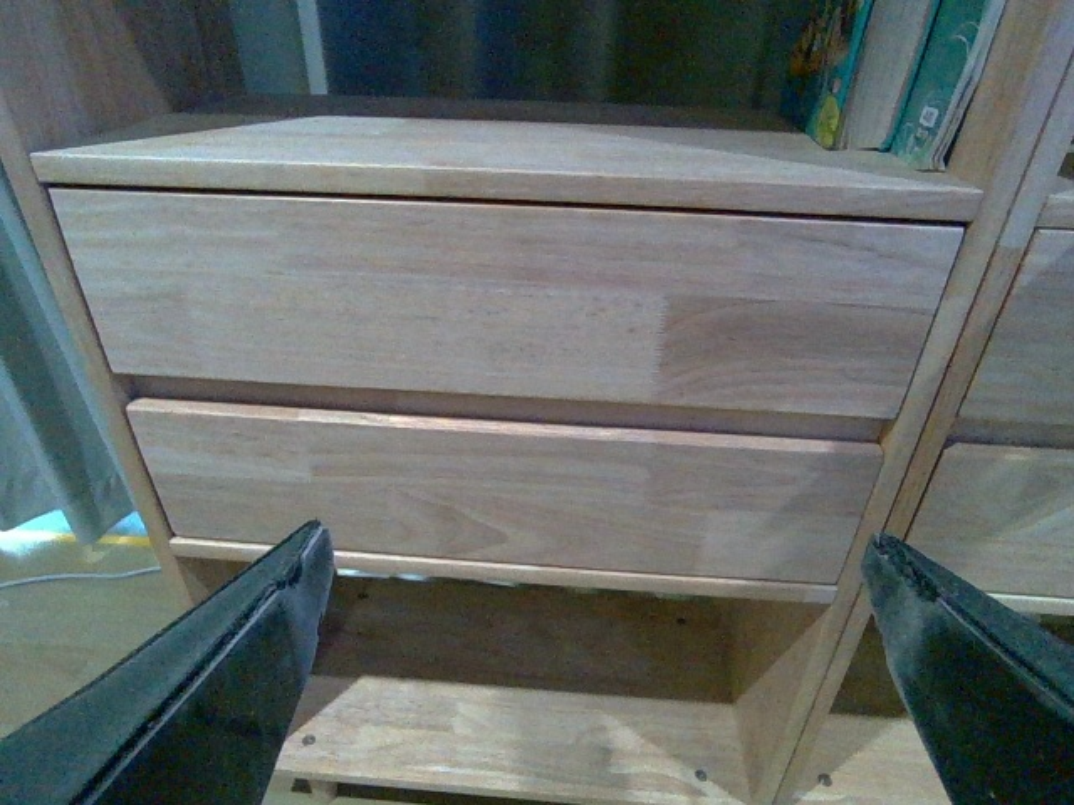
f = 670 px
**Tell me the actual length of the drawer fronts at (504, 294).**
~55.1 cm

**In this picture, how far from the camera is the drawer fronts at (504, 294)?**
~42.1 cm

